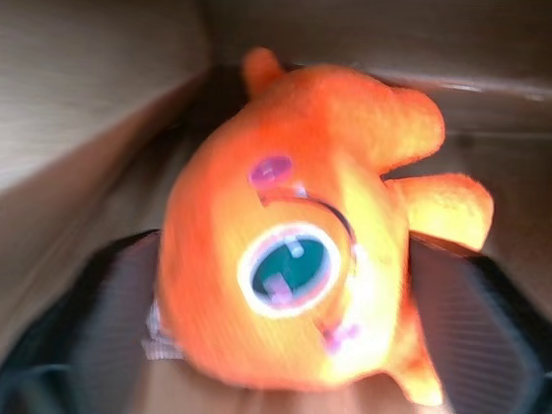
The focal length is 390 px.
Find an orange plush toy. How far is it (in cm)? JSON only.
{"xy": [283, 281], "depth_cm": 9.4}
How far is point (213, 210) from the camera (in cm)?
9.8
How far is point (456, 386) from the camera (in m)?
0.080
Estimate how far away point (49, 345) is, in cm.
6.3
